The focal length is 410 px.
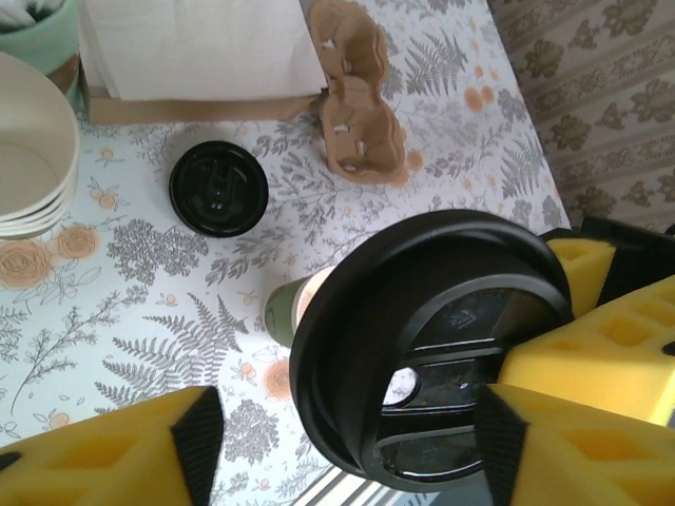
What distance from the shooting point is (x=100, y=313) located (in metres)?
0.346

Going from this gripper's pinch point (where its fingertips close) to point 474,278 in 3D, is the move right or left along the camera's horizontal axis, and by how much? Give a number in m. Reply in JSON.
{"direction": "right", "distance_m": 0.028}

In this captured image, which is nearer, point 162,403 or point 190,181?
point 162,403

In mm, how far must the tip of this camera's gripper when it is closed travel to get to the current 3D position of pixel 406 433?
23

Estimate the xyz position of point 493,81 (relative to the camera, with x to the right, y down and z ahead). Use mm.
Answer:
(252, -285, 676)

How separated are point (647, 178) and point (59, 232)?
832 mm

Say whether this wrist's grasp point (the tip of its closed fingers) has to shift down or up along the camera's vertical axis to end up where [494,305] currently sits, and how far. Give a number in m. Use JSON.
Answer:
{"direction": "up", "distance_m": 0.022}

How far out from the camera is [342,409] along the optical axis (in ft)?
0.336

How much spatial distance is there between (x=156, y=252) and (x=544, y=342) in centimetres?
35.1

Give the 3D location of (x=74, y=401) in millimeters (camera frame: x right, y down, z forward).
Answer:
(-216, 120, 330)

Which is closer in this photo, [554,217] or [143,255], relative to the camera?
[143,255]

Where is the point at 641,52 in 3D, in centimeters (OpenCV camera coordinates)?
(45.8, -30.7, 62.0)

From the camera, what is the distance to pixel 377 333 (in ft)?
0.311

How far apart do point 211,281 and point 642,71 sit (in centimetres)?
70.7

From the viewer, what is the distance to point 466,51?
647 millimetres

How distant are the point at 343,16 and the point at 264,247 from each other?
0.287m

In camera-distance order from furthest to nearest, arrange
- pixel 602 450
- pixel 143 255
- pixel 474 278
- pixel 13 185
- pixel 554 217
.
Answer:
pixel 554 217 > pixel 143 255 > pixel 13 185 > pixel 474 278 > pixel 602 450

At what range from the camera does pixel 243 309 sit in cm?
41.2

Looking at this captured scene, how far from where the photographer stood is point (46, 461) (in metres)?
0.062

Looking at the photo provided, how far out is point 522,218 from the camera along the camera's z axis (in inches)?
26.60

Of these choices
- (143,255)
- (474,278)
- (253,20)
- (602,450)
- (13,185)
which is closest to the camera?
(602,450)

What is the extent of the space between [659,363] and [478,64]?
67.4 cm

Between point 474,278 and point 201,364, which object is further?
point 201,364

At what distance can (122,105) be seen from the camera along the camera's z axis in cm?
33.1

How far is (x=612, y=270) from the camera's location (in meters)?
0.137

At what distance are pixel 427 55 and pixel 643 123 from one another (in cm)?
37.5

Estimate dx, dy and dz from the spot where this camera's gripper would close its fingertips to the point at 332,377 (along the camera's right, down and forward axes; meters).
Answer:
(-0.004, -0.003, 0.011)
